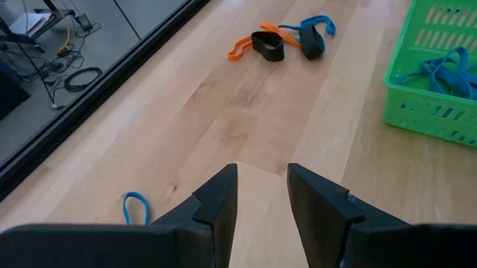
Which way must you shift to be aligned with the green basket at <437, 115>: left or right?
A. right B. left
A
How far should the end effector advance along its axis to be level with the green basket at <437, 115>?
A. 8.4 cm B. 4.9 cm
A
